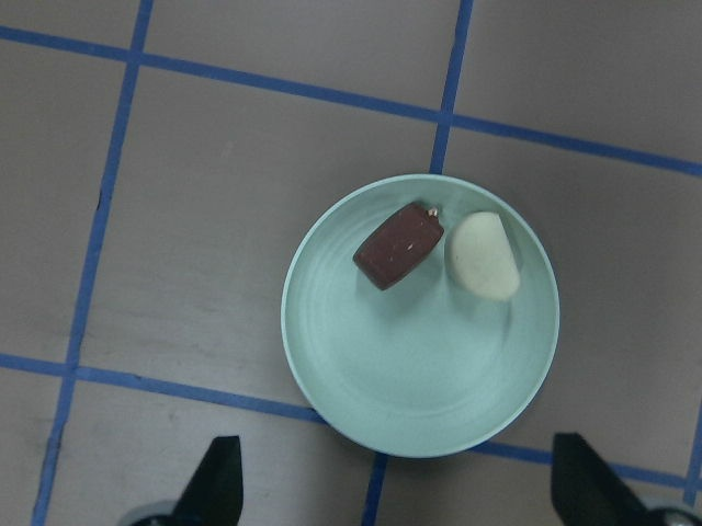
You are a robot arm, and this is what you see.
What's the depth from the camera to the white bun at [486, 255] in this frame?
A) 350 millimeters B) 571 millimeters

A

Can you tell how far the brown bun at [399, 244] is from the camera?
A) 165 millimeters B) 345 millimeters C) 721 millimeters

B

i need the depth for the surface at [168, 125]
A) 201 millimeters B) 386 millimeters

B

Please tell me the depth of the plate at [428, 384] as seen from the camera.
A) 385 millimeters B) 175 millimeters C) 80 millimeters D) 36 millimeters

A

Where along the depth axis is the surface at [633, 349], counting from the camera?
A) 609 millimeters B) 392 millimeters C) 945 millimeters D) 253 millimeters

B

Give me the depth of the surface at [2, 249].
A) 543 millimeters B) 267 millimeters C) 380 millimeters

C

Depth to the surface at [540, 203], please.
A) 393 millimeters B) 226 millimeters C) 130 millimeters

A

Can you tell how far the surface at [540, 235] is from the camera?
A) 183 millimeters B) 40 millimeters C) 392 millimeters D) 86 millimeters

C

